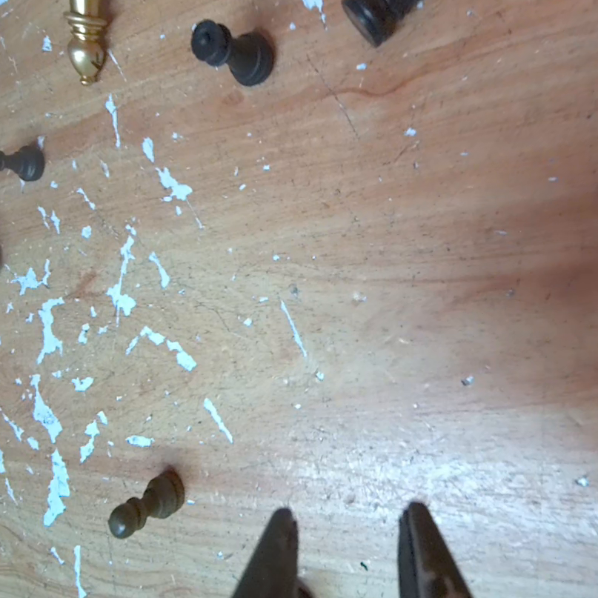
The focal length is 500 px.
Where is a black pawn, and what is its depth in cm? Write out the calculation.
Pixel: (245, 51)
Endpoints: (196, 27), (270, 71)
Size in pixels = √((270 − 196)² + (71 − 27)²) = 86 px
Real size ≈ 2.8 cm
Depth = focal length × real size / size in pixels = 500 × 2.8 / 86 = 16.3 cm
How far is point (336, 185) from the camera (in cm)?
17.2
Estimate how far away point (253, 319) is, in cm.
19.0
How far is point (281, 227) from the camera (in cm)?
18.3
